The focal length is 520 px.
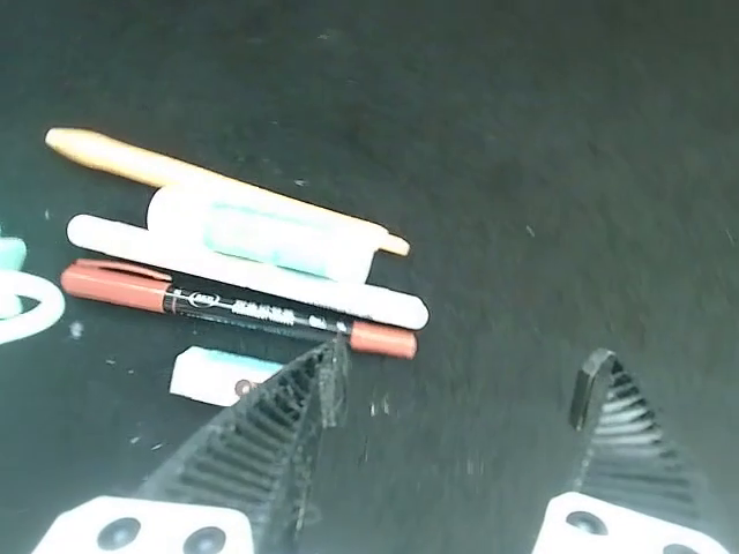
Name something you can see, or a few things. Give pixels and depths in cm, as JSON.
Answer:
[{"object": "small white eraser", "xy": [221, 374], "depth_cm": 20.7}]

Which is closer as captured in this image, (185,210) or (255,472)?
(255,472)

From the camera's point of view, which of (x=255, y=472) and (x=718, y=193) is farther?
(x=718, y=193)

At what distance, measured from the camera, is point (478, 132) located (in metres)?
0.234

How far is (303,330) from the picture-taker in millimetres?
220

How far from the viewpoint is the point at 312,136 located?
230 millimetres

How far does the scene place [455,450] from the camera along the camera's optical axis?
0.237 meters

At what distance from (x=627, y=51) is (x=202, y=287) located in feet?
0.702

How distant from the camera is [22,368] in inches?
9.07

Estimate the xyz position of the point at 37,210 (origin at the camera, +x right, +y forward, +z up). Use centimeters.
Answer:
(-15.1, 22.8, 2.9)

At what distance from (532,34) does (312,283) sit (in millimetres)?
147

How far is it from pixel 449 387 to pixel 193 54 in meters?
0.185

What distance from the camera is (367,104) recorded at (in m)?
0.231

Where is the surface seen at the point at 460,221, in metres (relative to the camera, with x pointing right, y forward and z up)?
(0.035, 0.235, 0.025)

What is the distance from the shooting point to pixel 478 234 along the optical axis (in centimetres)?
23.5

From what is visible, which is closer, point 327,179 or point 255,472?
point 255,472

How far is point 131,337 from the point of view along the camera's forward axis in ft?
0.755

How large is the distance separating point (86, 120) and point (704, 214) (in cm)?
27.8
